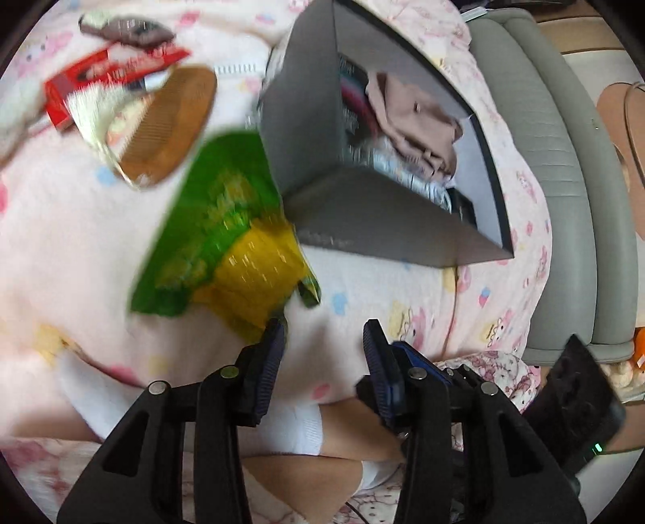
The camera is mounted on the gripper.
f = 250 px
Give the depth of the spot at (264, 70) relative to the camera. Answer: The spot at (264, 70) sits about 0.173m away.
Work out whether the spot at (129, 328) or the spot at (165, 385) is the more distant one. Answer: It would be the spot at (129, 328).
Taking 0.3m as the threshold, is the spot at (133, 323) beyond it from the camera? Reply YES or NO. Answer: NO.
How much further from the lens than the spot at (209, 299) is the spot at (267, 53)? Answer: 0.046m behind.
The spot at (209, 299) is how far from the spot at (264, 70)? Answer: Around 0.204m, point to point.
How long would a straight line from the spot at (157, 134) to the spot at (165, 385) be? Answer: They're about 0.143m apart.
